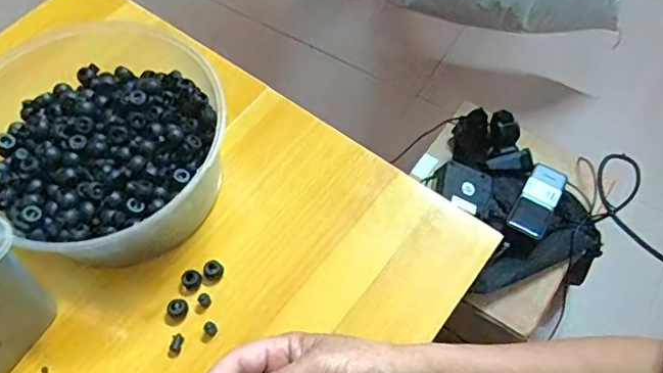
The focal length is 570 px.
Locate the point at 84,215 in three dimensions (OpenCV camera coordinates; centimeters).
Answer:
(-20.9, 2.5, 50.3)

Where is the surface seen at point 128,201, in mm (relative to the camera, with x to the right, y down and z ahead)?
(-172, 14, 501)

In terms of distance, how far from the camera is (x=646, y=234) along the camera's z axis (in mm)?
1215

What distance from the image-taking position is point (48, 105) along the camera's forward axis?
56.2cm

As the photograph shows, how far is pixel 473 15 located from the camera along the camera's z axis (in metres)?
1.140

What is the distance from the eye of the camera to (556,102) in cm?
134.3

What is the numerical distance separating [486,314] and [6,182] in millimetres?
606

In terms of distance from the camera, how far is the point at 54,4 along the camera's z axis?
2.351 ft

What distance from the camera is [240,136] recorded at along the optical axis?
1.973 ft

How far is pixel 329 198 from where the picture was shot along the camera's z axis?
1.865ft

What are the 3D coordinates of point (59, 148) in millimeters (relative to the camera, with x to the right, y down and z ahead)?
(-241, -33, 532)

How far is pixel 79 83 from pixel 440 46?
2.956 ft

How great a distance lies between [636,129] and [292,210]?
3.476 ft

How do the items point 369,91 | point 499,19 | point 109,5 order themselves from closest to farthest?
1. point 109,5
2. point 499,19
3. point 369,91

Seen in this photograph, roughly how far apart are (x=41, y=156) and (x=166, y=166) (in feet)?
0.366

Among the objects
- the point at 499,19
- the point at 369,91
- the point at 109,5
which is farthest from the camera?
the point at 369,91

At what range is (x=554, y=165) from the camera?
0.891 metres

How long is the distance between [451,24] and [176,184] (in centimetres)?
85.5

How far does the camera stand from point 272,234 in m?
0.555

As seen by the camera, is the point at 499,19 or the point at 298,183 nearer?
the point at 298,183

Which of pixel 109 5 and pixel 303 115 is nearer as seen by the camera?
pixel 303 115

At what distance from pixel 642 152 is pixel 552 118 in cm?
21.9

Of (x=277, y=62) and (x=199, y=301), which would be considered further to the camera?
(x=277, y=62)
